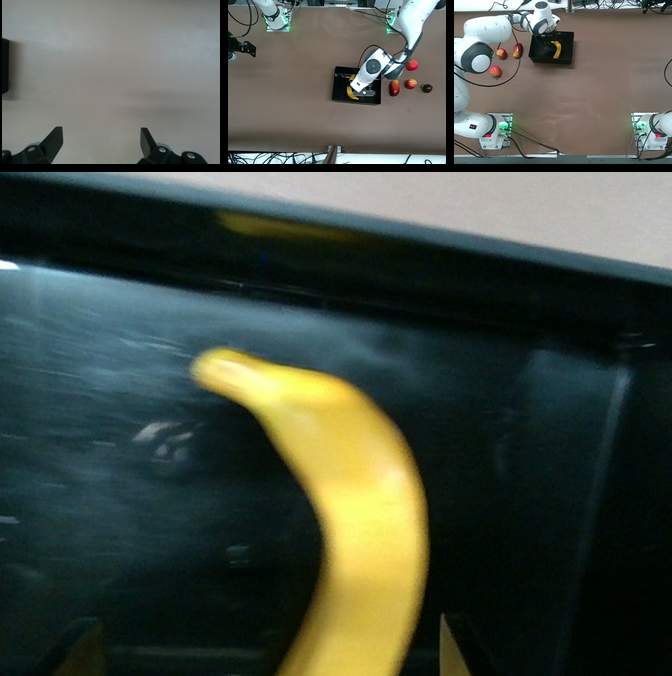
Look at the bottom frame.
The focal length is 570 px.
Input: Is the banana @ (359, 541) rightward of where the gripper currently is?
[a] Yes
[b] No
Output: [a] Yes
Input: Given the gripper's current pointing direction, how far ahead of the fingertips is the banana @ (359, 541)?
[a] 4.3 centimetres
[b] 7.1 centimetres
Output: [a] 4.3 centimetres
